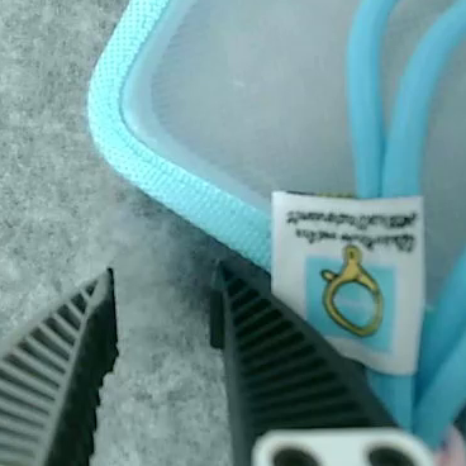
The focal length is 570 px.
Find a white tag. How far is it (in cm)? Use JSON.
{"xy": [348, 270], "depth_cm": 10.2}
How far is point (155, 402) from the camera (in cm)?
14.8
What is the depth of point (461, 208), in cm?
12.7
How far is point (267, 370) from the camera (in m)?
0.09
